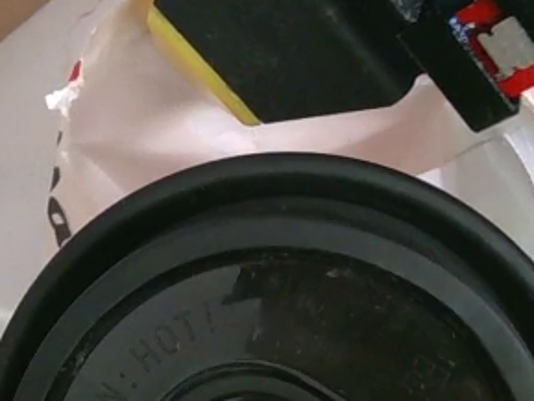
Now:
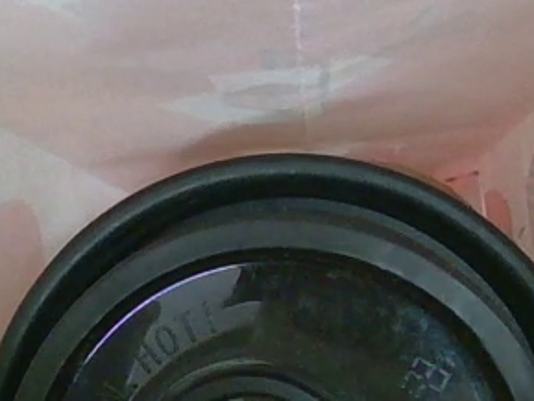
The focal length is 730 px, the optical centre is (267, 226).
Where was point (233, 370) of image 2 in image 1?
moved
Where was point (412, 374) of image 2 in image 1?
moved
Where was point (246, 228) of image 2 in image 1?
moved
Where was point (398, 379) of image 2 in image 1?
moved
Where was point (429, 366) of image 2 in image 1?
moved
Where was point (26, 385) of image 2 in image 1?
on the gripper
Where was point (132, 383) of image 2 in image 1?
moved
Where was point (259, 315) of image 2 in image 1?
moved
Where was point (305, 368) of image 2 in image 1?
moved
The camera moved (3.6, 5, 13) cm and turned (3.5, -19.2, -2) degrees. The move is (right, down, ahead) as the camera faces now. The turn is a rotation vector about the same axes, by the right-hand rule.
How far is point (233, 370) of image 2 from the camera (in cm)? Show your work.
Match in image 1: it moved, so can't triangulate
Depth ≈ 8.8 cm
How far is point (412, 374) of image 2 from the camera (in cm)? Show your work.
Match in image 1: it moved, so can't triangulate
Depth ≈ 8.8 cm
